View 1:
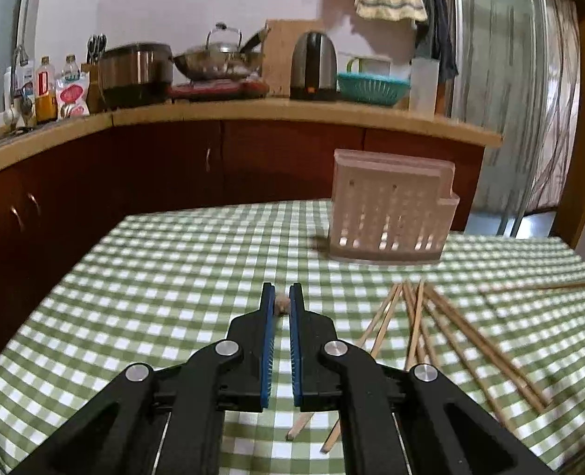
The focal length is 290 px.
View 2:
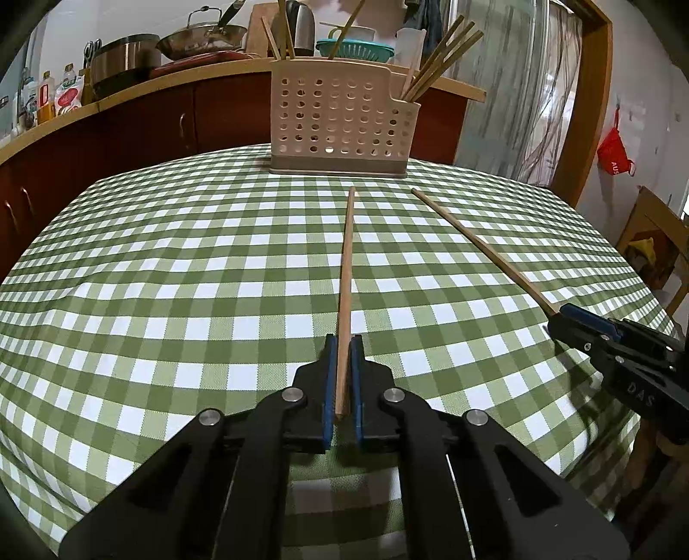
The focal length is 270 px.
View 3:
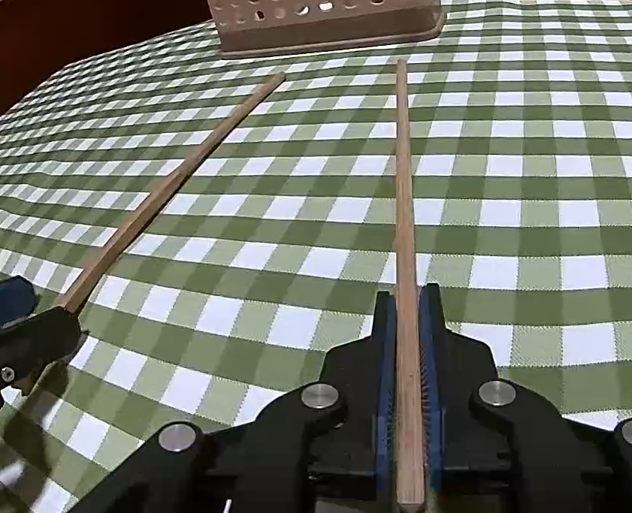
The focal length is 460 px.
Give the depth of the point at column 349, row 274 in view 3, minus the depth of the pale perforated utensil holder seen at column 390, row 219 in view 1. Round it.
-9 in
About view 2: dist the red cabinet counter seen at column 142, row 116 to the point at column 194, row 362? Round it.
31 in
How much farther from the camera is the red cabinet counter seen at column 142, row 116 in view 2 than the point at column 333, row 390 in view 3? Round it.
15 in
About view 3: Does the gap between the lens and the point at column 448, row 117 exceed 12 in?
No
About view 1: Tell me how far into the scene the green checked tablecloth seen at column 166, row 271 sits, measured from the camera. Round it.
15 in
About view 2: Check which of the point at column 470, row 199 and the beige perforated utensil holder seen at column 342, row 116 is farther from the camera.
The point at column 470, row 199
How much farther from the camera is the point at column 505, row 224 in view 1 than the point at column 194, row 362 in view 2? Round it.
55 in
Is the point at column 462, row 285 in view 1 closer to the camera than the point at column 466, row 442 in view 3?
No
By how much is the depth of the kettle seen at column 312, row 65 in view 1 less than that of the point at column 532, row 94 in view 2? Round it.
12 in
